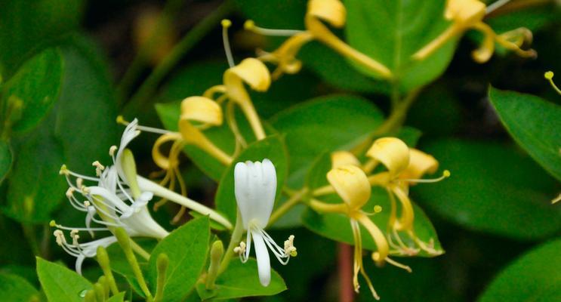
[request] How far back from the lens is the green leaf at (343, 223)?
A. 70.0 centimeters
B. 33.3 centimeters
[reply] B. 33.3 centimeters
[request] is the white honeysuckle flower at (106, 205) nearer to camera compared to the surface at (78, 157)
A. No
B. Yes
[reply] B. Yes
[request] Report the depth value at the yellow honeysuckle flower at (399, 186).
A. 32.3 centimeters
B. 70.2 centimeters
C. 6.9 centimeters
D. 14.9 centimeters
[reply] A. 32.3 centimeters
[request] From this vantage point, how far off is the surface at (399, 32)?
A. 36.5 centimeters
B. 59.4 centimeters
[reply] A. 36.5 centimeters
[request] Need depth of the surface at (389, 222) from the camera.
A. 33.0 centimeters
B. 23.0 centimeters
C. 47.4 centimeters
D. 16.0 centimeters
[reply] A. 33.0 centimeters
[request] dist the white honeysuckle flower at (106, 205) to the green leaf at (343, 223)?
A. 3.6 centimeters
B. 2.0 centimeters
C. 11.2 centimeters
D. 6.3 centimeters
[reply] D. 6.3 centimeters
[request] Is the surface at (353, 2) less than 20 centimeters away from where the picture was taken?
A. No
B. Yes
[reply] A. No
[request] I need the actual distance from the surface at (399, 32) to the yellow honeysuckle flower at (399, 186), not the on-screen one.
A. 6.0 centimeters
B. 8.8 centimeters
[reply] A. 6.0 centimeters
